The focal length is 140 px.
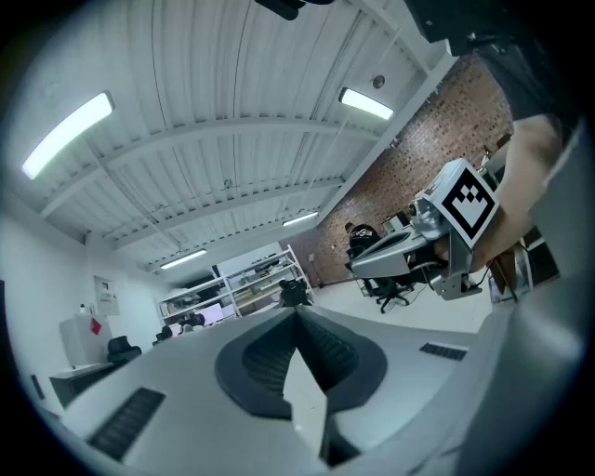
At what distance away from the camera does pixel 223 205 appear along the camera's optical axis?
3319mm

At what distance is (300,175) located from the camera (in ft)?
13.01

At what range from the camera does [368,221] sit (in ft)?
17.67

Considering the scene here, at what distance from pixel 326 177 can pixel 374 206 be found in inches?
81.90

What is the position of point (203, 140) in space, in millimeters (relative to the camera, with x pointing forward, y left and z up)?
(1699, 1528, 1509)

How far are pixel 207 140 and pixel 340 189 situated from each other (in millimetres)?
5157

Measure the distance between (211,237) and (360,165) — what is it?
19.387 feet

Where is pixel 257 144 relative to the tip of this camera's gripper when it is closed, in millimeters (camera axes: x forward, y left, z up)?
(2218, 822, 1798)

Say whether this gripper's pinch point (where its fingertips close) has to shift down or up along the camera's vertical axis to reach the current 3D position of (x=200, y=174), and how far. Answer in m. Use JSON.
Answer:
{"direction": "up", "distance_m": 1.240}

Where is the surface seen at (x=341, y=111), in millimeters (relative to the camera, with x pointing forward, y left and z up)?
(2301, -879, 2637)

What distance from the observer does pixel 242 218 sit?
4.54 meters

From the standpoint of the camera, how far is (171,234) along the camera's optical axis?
310.8 cm

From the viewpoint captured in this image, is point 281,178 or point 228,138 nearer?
point 228,138

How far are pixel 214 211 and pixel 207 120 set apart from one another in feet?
7.20

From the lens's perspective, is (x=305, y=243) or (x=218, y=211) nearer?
(x=218, y=211)

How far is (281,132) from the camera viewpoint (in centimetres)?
232.4

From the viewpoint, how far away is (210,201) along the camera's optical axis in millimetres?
3041

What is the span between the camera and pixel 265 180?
11.312ft

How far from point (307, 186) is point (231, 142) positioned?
280.2 centimetres

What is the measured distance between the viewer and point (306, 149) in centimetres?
305.3

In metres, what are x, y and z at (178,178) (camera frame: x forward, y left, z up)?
(2.016, 2.244, 1.063)

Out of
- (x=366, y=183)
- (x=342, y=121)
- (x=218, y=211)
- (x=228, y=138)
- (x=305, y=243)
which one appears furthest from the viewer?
(x=305, y=243)

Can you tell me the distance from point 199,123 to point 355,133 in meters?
3.54

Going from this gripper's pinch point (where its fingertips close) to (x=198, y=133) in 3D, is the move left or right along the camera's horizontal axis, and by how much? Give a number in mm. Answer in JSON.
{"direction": "left", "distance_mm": 1414}

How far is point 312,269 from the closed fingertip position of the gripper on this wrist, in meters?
7.99

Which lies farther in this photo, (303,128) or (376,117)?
(376,117)

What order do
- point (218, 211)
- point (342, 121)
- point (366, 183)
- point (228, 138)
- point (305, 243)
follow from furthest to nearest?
1. point (305, 243)
2. point (366, 183)
3. point (218, 211)
4. point (342, 121)
5. point (228, 138)
